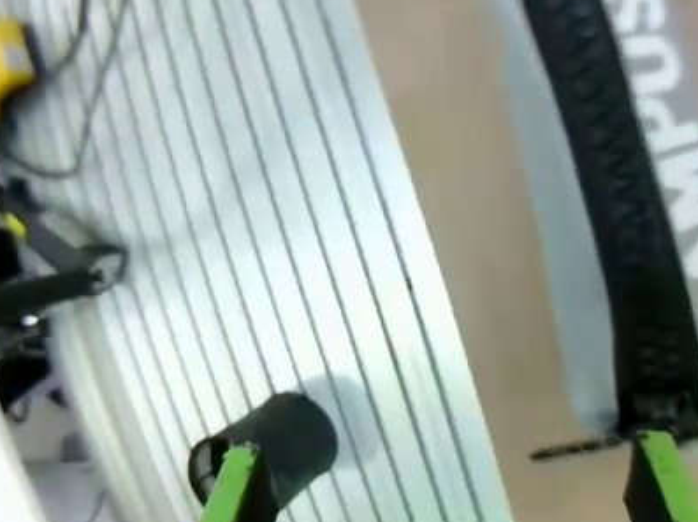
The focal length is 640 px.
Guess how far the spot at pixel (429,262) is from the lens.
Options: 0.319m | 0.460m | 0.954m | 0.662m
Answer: 0.460m
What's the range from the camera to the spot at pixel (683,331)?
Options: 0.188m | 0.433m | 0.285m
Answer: 0.188m
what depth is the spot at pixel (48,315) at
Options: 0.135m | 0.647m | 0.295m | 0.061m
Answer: 0.647m
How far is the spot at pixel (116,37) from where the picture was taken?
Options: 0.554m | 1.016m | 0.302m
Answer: 0.554m
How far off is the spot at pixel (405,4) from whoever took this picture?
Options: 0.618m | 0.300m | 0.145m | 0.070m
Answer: 0.300m
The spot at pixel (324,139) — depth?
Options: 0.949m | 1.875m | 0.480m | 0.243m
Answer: 0.480m
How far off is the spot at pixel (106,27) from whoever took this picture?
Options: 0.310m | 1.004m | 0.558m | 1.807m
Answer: 0.558m
